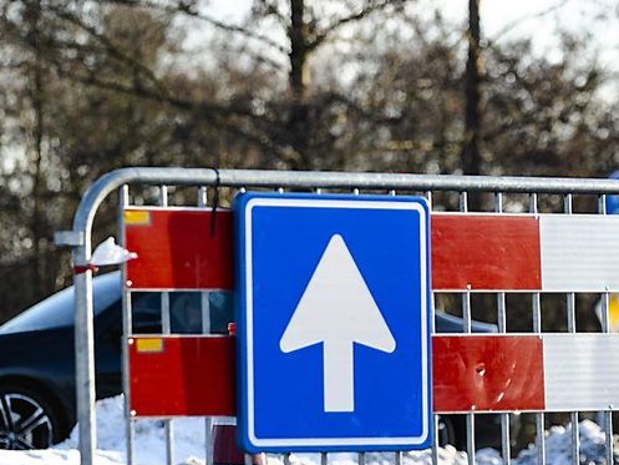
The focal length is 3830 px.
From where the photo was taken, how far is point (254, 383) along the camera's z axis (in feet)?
37.1

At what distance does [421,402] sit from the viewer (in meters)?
11.9

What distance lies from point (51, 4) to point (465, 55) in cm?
626

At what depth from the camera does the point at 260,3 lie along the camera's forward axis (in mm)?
52130

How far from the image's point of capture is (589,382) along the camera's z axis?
1268 cm

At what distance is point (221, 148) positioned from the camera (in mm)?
54885

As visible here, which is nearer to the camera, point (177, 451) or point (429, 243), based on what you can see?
point (429, 243)

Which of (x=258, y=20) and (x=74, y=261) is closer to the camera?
(x=74, y=261)

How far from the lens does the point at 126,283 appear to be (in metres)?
11.0

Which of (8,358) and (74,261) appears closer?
(74,261)

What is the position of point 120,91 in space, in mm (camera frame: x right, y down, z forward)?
(-2677, -1990, 54219)

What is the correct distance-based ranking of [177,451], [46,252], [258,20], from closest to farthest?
[177,451] < [258,20] < [46,252]

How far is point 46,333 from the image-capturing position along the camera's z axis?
29.4 metres

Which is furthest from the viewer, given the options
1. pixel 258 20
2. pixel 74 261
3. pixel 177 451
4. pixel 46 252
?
pixel 46 252

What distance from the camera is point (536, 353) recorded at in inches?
492

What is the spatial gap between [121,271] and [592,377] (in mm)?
2146

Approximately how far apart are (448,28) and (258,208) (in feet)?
141

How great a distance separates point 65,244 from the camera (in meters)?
10.5

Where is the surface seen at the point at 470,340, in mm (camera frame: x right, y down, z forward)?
(515, 347, 12269)

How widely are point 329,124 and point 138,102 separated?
4785 millimetres

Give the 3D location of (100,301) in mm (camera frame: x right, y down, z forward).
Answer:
(-1052, 345, 19286)

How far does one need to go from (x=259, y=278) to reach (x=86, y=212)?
2.70ft

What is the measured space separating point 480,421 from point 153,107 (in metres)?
25.9
